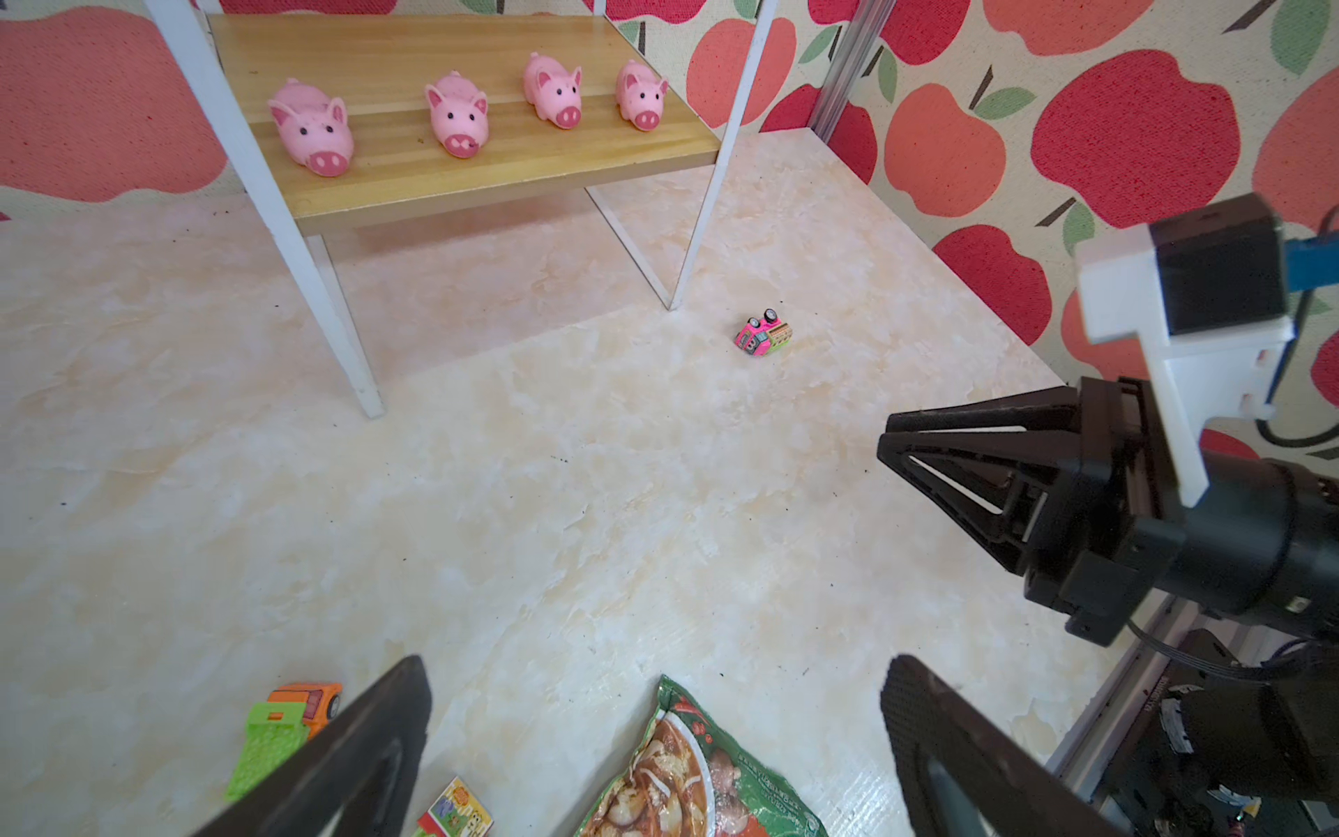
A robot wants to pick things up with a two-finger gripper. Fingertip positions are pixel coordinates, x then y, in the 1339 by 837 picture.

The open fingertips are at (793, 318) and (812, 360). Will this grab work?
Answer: No

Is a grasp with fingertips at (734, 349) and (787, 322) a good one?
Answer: Yes

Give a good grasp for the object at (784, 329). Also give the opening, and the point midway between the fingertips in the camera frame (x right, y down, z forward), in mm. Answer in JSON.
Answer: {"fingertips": [[743, 312], [777, 368]], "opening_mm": 72, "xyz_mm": [103, -66, 482]}

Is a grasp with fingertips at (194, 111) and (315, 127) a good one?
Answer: No

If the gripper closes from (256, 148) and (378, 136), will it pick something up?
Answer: Yes

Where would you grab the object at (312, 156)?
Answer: [[264, 140], [377, 141]]

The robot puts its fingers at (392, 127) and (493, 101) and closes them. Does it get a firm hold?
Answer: Yes

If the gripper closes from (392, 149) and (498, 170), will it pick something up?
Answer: No

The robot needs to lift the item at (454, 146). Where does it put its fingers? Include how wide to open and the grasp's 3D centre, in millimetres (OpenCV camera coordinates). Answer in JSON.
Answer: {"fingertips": [[421, 114], [506, 142]], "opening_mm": 52, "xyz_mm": [-118, -158, 285]}

